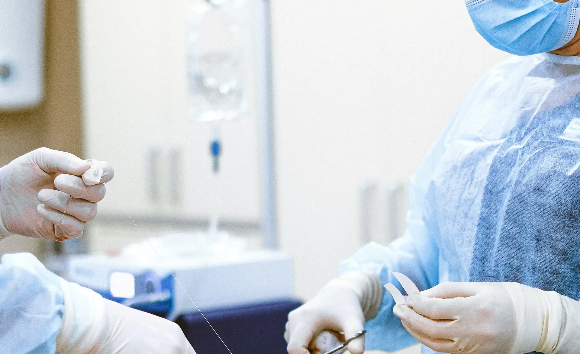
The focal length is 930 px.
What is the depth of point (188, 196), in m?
2.111
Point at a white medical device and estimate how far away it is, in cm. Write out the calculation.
Pixel: (193, 278)
Endpoints: (68, 278), (292, 280)
Size in the image = sqrt((292 - 68)^2 + (280 - 278)^2) = 224 px
Real size: about 38.0 cm
Distance = focal length * real size / size in the image = 930 * 38.0 / 224 = 157.8 cm
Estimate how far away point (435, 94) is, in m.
1.702
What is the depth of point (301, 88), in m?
1.969
